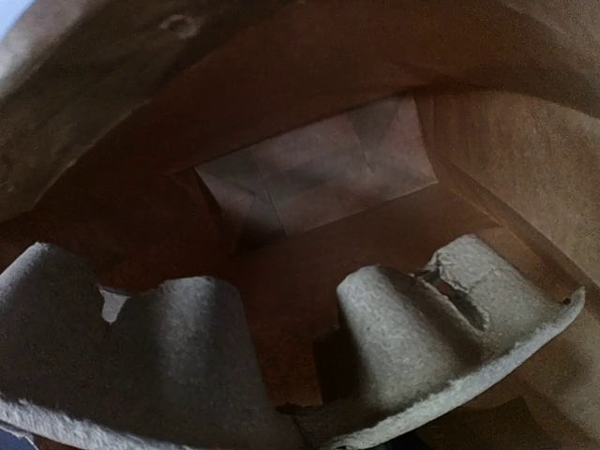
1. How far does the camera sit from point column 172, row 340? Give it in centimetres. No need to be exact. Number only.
6
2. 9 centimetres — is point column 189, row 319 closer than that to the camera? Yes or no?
yes
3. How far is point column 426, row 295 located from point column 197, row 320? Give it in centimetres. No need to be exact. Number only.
6
